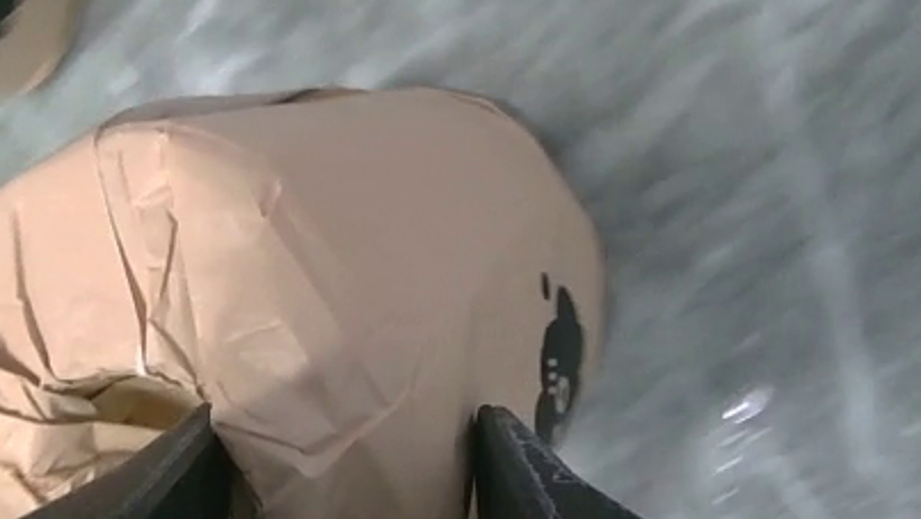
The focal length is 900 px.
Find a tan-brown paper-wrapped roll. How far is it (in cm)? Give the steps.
Location: (348, 268)
Edge pixels: (42, 165), (472, 516)
Span in the image = sqrt((472 - 42)**2 + (516 - 165)**2) = 555 px
True span ~ 8.7 cm
Distance = focal length * true span / span in the image = 900 * 8.7 / 555 = 14.1 cm
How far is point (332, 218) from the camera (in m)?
0.132
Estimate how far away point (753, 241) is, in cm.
21.7
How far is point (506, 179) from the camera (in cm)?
17.8
